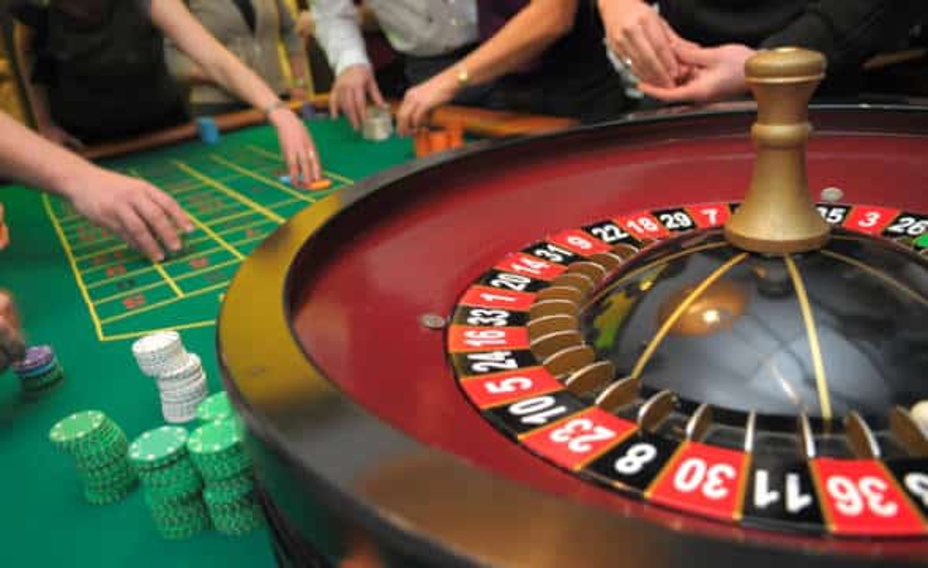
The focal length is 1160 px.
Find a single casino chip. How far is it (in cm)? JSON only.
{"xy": [158, 447], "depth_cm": 73.5}
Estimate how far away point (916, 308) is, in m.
0.68
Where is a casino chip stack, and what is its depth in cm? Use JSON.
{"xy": [169, 482], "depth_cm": 71.6}
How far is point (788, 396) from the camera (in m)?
0.64
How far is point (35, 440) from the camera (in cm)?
81.6
